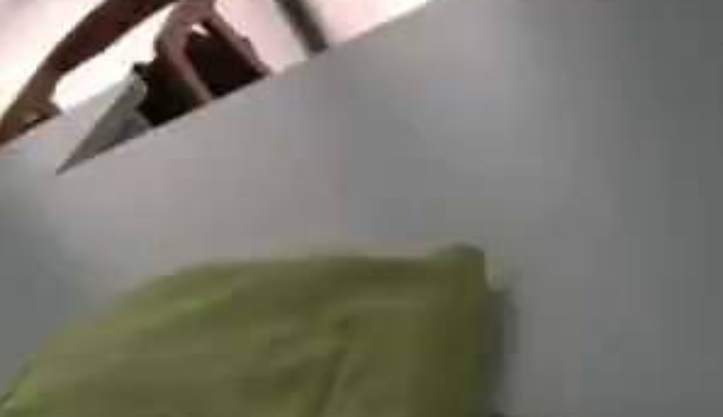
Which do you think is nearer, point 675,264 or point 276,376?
point 675,264

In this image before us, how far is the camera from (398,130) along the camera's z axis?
1.410 ft

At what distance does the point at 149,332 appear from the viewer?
377mm

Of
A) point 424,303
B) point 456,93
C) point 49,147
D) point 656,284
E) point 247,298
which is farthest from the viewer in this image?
point 49,147

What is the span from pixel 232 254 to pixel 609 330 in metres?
0.231

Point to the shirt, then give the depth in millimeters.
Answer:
(264,369), 315 millimeters

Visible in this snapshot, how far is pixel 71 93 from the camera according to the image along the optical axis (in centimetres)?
211.4

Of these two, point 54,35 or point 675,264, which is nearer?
point 675,264

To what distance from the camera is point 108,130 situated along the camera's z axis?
857 millimetres

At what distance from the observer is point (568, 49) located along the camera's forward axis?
0.396 m

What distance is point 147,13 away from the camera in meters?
1.951

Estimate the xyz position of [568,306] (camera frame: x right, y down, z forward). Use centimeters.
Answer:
(6.6, 3.1, 25.9)

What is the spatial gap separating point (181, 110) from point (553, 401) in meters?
1.480

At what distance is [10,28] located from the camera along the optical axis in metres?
2.229

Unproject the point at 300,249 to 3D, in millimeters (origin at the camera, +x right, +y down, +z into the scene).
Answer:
(-29, 20, 383)

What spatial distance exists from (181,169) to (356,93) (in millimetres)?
151

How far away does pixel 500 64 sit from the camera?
42.3 centimetres

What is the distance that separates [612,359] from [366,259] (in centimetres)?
12.1
